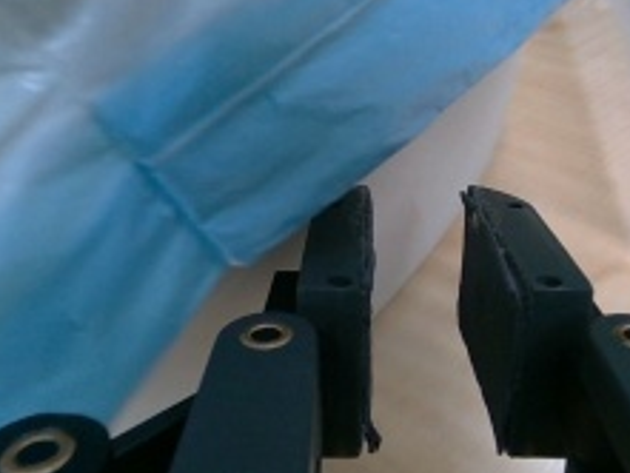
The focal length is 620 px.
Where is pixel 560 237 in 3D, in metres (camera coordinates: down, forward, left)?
(0.000, 0.172, -0.070)

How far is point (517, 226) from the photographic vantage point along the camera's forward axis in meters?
0.089

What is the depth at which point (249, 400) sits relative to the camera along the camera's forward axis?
6.3 centimetres

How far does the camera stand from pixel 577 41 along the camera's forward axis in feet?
0.716

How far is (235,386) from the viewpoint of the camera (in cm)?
6.5

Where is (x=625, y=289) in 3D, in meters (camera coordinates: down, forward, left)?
(0.014, 0.160, -0.084)

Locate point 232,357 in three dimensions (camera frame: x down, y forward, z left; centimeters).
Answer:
(1.3, 7.0, 0.9)

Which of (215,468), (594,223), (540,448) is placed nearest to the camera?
(215,468)

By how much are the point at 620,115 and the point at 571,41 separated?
4.0 centimetres

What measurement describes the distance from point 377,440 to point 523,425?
0.227 ft

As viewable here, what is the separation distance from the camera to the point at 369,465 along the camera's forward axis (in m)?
0.142

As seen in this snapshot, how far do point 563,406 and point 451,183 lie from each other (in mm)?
109

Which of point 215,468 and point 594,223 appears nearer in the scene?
point 215,468

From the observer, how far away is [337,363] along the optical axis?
78 millimetres

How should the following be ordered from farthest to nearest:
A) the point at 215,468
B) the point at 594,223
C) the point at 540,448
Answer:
the point at 594,223 → the point at 540,448 → the point at 215,468

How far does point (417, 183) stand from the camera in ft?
0.557

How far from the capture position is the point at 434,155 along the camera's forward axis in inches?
6.77

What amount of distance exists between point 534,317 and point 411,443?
0.081 metres

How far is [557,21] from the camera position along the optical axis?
0.225 meters

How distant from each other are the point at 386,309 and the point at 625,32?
0.146 meters

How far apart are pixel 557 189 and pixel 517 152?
18 millimetres
